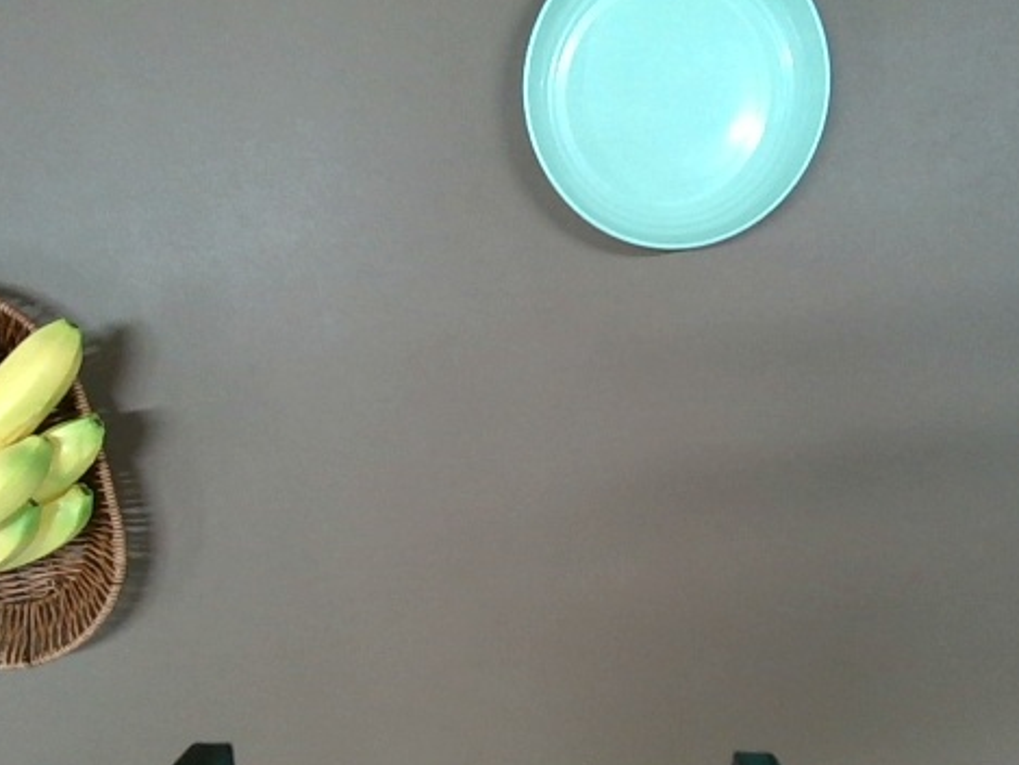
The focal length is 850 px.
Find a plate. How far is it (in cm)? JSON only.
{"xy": [678, 90], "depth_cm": 55.9}
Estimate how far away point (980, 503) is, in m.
0.638
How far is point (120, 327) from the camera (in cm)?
58.6
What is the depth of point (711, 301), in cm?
59.5
